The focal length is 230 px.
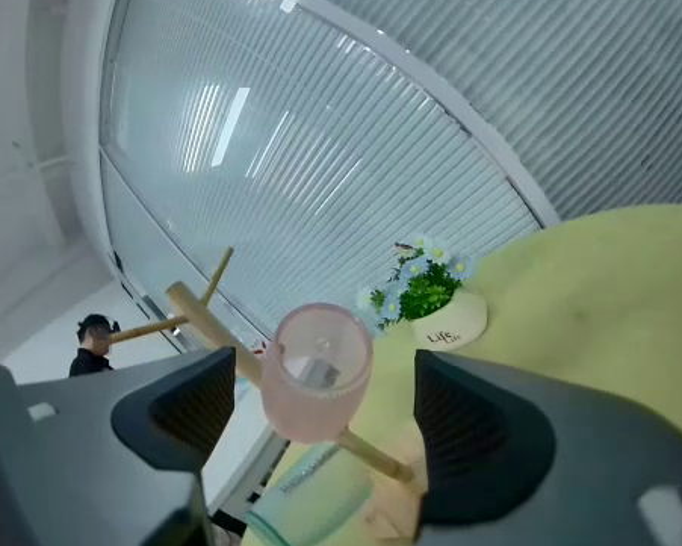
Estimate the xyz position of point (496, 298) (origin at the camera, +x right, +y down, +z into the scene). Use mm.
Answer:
(257, 48, 344)

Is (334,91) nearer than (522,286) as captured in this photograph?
No

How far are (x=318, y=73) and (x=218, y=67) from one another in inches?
12.47

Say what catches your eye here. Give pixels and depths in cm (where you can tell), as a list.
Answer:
- pink cup (319, 374)
- mug tree (201, 310): 17.8 cm
- teal cup (304, 507)
- yellow table (629, 313)
- flower pot (437, 318): 33.5 cm

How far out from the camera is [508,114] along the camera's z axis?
0.304 m

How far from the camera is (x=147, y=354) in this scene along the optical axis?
7.039ft

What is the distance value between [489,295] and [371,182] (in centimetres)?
33.7

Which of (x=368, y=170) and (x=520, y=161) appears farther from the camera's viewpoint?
(x=368, y=170)

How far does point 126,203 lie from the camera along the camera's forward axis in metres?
0.993

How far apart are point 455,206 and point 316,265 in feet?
1.393

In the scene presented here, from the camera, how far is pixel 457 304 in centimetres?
32.2

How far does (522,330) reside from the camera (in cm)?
26.5

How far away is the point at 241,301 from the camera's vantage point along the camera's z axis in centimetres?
99.5

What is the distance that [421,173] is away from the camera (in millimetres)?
442

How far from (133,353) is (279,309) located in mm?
2572

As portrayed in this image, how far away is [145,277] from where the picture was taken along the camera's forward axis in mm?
1449

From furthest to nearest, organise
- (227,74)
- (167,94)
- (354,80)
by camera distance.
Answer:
(167,94), (227,74), (354,80)

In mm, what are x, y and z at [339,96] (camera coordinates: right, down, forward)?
(2, -373, 398)
